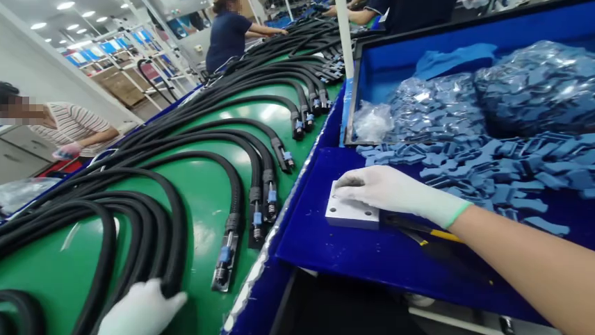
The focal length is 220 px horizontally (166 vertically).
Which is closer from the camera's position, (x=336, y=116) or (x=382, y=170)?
(x=382, y=170)

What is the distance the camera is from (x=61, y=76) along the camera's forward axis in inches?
70.45

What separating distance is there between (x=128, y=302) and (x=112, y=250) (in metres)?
0.343

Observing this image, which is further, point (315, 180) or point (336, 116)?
point (336, 116)

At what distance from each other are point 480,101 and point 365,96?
28.5 centimetres

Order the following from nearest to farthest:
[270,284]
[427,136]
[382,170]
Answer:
[382,170] < [270,284] < [427,136]

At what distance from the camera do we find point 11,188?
1.046 metres

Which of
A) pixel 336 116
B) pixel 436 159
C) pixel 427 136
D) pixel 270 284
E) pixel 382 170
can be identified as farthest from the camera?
pixel 336 116

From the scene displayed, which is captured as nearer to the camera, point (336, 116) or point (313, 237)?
point (313, 237)

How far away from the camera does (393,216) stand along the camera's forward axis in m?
0.392

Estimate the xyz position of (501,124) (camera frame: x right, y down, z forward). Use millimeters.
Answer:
(477, -130, 560)

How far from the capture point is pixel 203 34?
7.962ft

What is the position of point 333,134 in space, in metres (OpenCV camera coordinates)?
(0.117, -0.144, 0.744)

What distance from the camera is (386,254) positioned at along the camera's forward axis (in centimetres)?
35.2

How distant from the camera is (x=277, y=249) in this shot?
40.9 cm

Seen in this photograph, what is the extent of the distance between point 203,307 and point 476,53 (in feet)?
3.015

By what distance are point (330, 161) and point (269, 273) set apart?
36.7 centimetres

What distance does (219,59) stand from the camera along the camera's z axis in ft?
7.113

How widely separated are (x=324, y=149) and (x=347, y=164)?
8.2 cm

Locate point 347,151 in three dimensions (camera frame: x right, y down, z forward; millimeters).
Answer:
(132, -54, 602)

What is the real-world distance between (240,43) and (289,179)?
230.9 cm

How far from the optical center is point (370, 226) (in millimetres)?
387

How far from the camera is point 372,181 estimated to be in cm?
33.2
